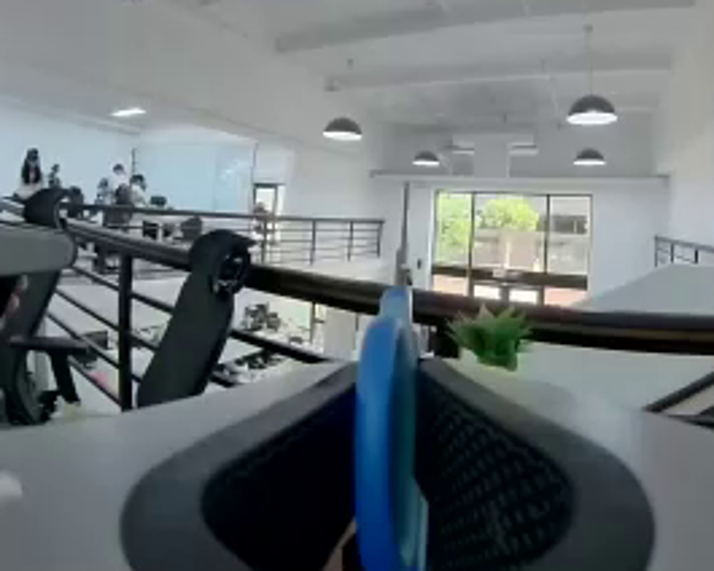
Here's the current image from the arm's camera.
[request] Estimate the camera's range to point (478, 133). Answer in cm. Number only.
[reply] 590
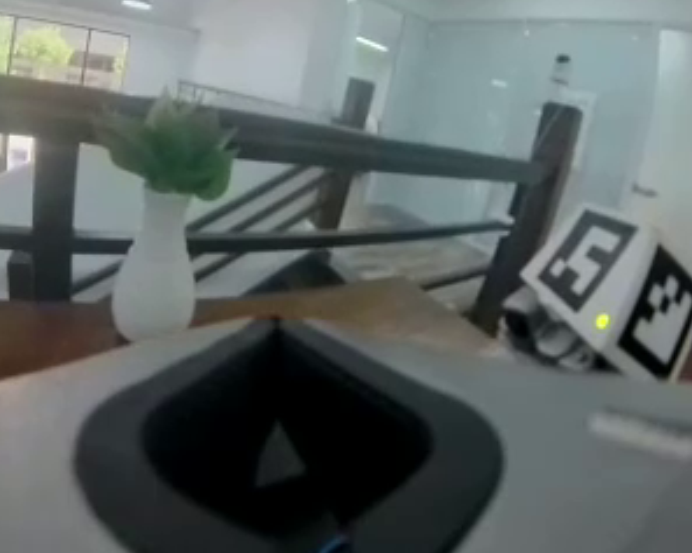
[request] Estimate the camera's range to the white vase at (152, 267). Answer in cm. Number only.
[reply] 37
